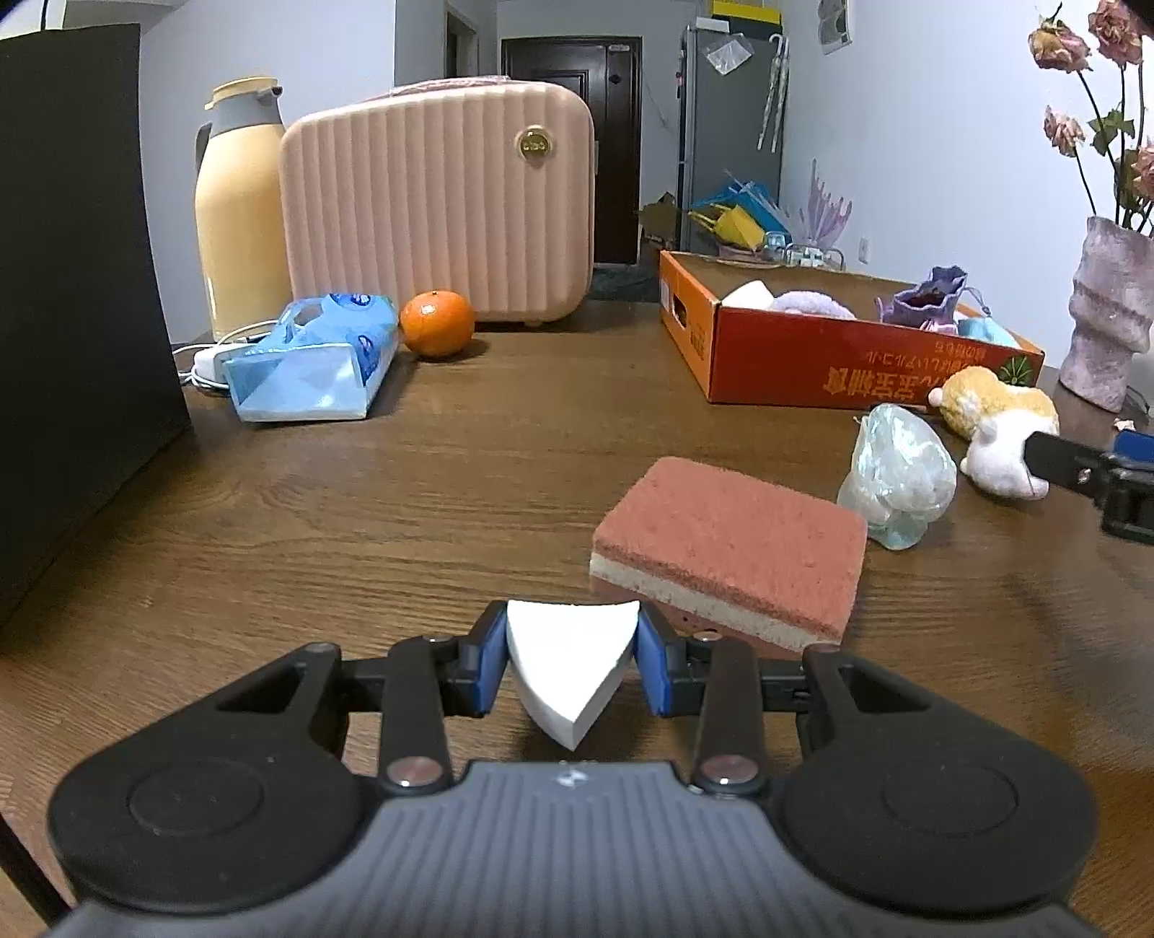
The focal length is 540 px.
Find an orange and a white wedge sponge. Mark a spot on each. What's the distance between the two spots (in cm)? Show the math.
Orange: at (438, 320), depth: about 41.5 cm
White wedge sponge: at (570, 656), depth: about 12.4 cm
Difference across the image: about 20.4 cm
Depth difference = 41.5 - 12.4 = 29.1 cm
Distance = sqrt(difference across the image^2 + depth difference^2) = sqrt(20.4^2 + 29.1^2) = 35.5 cm
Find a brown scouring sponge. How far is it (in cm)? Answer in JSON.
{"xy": [730, 552], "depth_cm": 18.7}
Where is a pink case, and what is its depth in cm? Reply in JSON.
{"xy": [462, 184], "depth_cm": 41.6}
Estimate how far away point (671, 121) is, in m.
3.797
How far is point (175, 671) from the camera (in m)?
0.165
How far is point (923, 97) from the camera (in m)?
1.016
